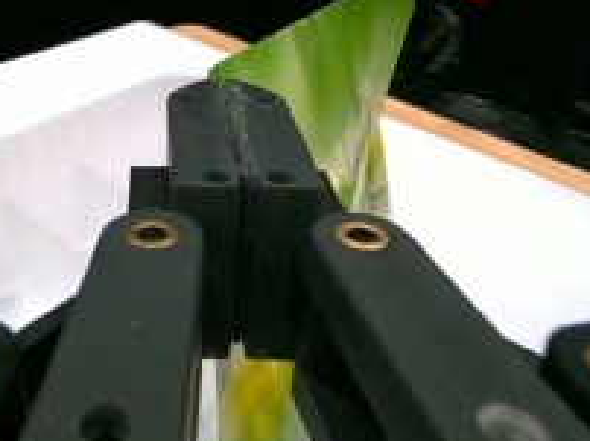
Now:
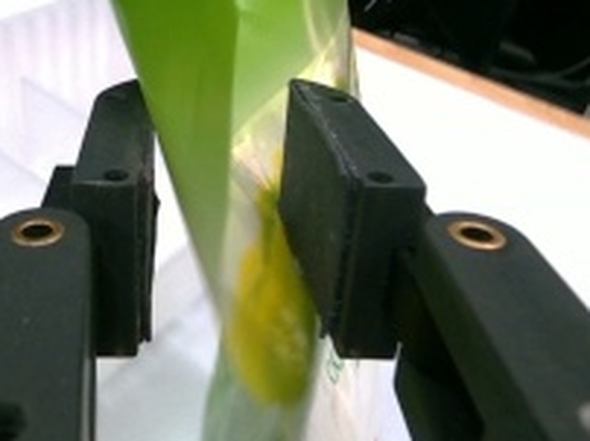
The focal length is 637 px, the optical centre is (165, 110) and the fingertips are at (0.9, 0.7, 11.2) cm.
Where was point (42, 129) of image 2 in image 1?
[94, 213]
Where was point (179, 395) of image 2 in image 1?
out of view
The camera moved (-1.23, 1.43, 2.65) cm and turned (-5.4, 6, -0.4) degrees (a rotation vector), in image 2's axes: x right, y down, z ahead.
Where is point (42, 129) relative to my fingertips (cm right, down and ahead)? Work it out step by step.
Match in image 1: (94, 213)
Lens distortion: small
Without the rotation = (94, 213) rotated by (5.4, -6, 0.4) degrees = (26, 153)
Parallax in y = 153 - 129 = 24 px
Pixels from centre = 153 - 110 = 43 px
Depth = (focal length × move down - pixels from centre × move ahead) / parallax = (637 × 1.43 - 43 × 2.65) / 24 = (910.91 - 113.95) / 24 = 796.96 / 24 = 33.2 cm
Right of the camera = (x - centre x) × depth / focal length = (42 - 165) × 33.2 / 637 = -6.4 cm
Down from the camera = (y - centre y) × depth / focal length = (129 - 110) × 33.2 / 637 = 1.0 cm
Offset = (right, down, depth) - fingertips = (-6.4, 1.0, 33.2) - (0.9, 0.7, 11.2) = (-7.3, 0.3, 22.0) cm
Is that point where the fingertips would close? no
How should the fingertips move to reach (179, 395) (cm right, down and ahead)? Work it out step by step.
Match in image 1: out of view, so can't triangulate
Depth ≈ 24.6 cm
Right of the camera = (x - centre x) × depth / focal length = (179 - 165) × 24.6 / 637 = 0.5 cm
Down from the camera = (y - centre y) × depth / focal length = (395 - 110) × 24.6 / 637 = 11.0 cm
Offset = (right, down, depth) - fingertips = (0.5, 11.0, 24.6) - (0.9, 0.7, 11.2) = (-0.4, 10.3, 13.4) cm
Is that point where the fingertips would close? no
